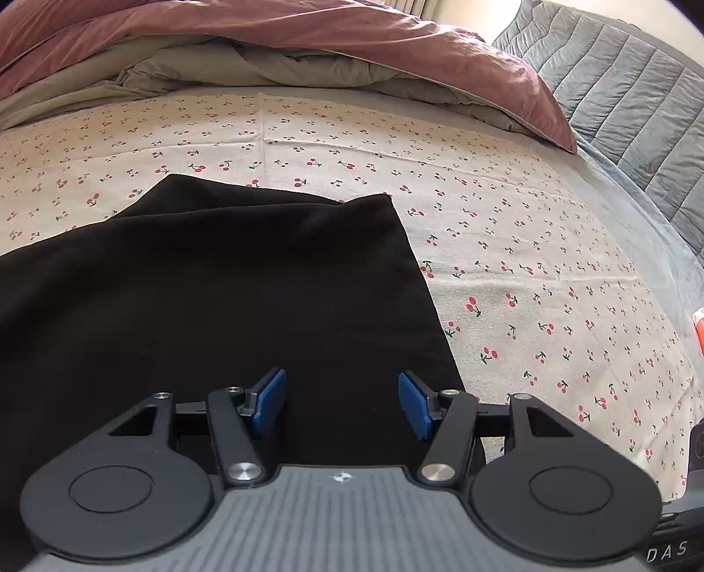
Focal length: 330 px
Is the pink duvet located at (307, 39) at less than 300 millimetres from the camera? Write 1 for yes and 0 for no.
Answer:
0
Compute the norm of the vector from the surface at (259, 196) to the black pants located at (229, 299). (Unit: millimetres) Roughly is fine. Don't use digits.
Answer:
eighty-six millimetres
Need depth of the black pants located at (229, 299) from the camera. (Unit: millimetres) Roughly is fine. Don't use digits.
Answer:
one hundred seventy-six millimetres
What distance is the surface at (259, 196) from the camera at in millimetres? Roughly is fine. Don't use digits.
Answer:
two hundred twenty millimetres
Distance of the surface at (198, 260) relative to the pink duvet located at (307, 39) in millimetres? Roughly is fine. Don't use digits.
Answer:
four hundred fifty-five millimetres
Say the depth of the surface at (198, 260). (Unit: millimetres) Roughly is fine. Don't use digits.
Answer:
one hundred eighty-three millimetres
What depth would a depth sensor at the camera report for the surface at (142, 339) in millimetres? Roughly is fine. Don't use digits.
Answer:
one hundred forty-seven millimetres
